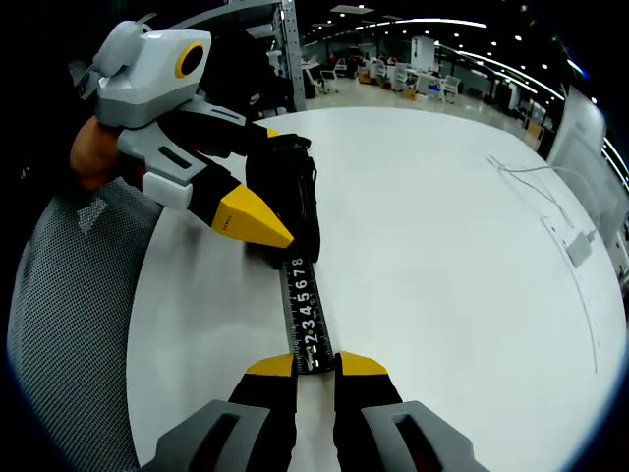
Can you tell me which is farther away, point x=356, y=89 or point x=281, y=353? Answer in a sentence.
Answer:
That would be point x=356, y=89.
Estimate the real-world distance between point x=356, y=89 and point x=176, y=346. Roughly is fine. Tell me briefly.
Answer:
Looks like 439 cm.
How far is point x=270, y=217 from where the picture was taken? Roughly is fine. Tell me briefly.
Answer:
Roughly 13 cm.
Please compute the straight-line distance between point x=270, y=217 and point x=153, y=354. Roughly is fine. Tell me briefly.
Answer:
Roughly 16 cm.
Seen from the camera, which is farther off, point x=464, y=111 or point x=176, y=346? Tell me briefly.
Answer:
Point x=464, y=111.
